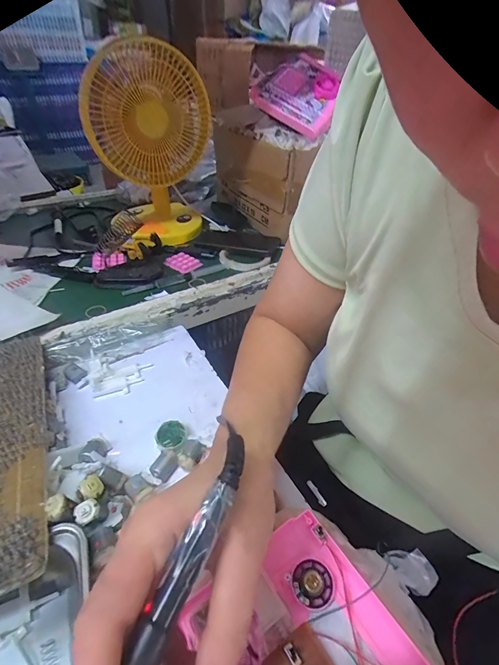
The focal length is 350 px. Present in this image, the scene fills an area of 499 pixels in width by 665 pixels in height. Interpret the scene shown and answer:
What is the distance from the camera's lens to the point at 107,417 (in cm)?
39.3

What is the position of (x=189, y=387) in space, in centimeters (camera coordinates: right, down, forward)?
(-7.5, 6.8, 43.1)

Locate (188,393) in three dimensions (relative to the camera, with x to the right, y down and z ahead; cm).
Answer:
(-7.4, 7.4, 42.3)

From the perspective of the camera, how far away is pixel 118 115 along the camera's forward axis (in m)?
0.568

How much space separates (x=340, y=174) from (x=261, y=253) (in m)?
0.421

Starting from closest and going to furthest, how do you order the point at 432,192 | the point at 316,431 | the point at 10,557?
1. the point at 432,192
2. the point at 10,557
3. the point at 316,431

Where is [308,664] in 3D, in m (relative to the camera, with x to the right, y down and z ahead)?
(0.036, 0.203, 0.212)

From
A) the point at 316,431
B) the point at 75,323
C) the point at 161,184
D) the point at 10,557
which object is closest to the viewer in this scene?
the point at 10,557

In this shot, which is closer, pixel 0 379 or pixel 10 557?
pixel 10 557

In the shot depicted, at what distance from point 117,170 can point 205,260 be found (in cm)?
21.2

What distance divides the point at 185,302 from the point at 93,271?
204 mm

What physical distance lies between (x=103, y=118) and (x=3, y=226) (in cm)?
38.8

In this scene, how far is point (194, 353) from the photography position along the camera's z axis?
47.4 cm

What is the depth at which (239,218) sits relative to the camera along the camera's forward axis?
78.6cm

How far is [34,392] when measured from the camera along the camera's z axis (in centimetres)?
36.7

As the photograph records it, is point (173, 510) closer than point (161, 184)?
Yes

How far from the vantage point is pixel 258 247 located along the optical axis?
69.3 centimetres

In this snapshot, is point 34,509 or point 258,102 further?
point 258,102

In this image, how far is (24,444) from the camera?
32.0cm

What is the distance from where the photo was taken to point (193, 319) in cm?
55.7

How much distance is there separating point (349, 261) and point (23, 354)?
381 millimetres

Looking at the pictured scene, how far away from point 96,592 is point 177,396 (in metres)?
0.282

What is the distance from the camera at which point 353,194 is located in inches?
10.00
